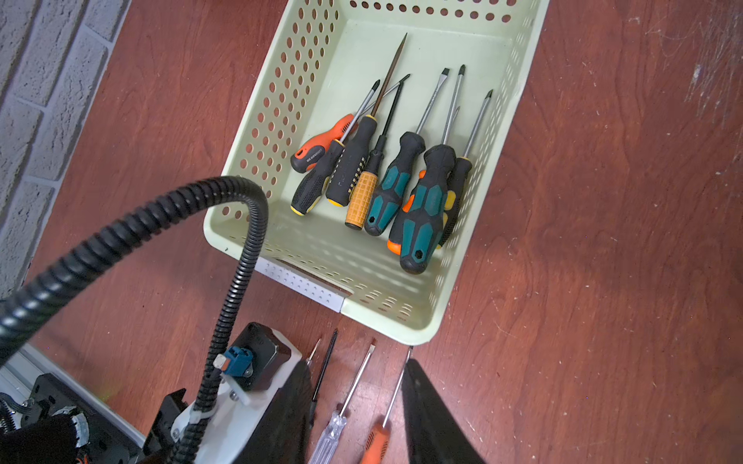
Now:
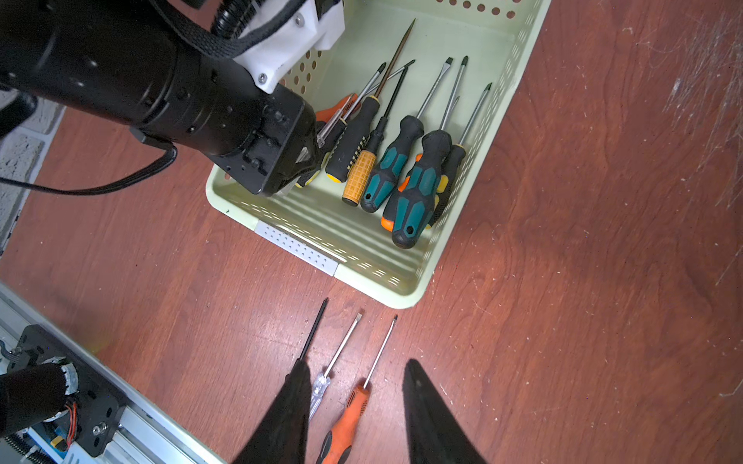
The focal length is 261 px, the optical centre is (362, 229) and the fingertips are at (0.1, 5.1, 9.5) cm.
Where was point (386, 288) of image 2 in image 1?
[399, 323]
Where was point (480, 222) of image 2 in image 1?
[494, 237]
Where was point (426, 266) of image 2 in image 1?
[440, 293]
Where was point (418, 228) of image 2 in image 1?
[428, 252]
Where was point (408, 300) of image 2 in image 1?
[423, 334]
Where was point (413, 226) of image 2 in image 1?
[421, 250]
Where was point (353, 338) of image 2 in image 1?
[367, 371]
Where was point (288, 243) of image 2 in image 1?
[289, 279]
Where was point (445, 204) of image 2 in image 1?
[454, 221]
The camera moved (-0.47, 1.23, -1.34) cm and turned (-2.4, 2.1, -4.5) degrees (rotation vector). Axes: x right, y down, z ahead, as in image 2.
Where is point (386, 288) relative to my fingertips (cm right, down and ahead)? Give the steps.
Same point in image 1: (399, 323)
Lens distortion: small, but non-square pixels can throw off triangulation
Depth ≈ 19.3 cm
Right of the camera ≈ 1.8 cm
Down from the camera ≈ 4.1 cm
From the fingertips = (right, down, depth) − fingertips = (1.8, 4.1, 19.3) − (0.1, 5.1, 9.5) = (1.7, -1.0, 9.8) cm
Would the fingertips close on that exact spot? no
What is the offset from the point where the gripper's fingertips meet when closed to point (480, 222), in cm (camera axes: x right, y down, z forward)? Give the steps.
Same point in image 1: (494, 237)
Lens distortion: small, but non-square pixels can throw off triangulation
Depth ≈ 26.1 cm
Right of the camera = (x − centre x) × depth ÷ focal length = (480 − 362) × 26.1 ÷ 261 = 11.8 cm
Down from the camera = (y − centre y) × depth ÷ focal length = (222 − 229) × 26.1 ÷ 261 = -0.7 cm
From the fingertips = (right, down, depth) − fingertips = (11.8, -0.7, 26.1) − (0.1, 5.1, 9.5) = (11.7, -5.8, 16.6) cm
Would the fingertips close on that exact spot? no
